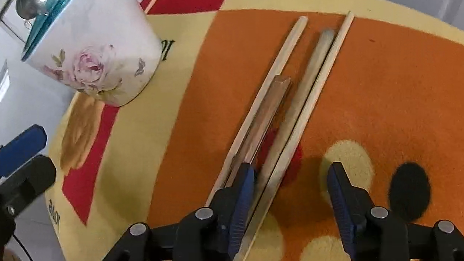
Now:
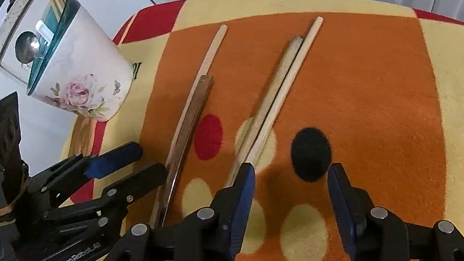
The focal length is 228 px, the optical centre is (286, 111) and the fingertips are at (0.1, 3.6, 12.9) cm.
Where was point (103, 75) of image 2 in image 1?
[125, 49]
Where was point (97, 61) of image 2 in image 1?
[121, 28]
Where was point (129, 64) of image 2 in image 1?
[158, 40]
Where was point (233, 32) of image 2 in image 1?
[312, 28]
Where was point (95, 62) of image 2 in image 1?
[118, 29]
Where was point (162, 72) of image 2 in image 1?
[204, 58]
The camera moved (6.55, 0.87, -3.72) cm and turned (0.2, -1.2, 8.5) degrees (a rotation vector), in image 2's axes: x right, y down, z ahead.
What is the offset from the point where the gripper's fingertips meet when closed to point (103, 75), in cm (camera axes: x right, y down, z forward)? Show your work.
In image 1: (125, 49)
Lens distortion: too large to triangulate
Estimated depth ≈ 18.3 cm
Right of the camera ≈ -19.6 cm
Down from the camera ≈ -3.9 cm
From the fingertips = (right, down, depth) - fingertips = (-19.6, -3.9, 18.3) - (0.1, 3.6, 12.9) = (-19.7, -7.5, 5.4) cm
If I closed now, would that point be between the fingertips? no
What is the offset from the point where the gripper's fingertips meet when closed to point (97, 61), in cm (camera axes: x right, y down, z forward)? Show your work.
In image 1: (121, 28)
Lens distortion: too large to triangulate
Estimated depth ≈ 17.2 cm
Right of the camera ≈ -19.6 cm
Down from the camera ≈ -5.3 cm
From the fingertips = (right, down, depth) - fingertips = (-19.6, -5.3, 17.2) - (0.1, 3.6, 12.9) = (-19.7, -8.9, 4.3) cm
If I closed now, would that point be between the fingertips? no
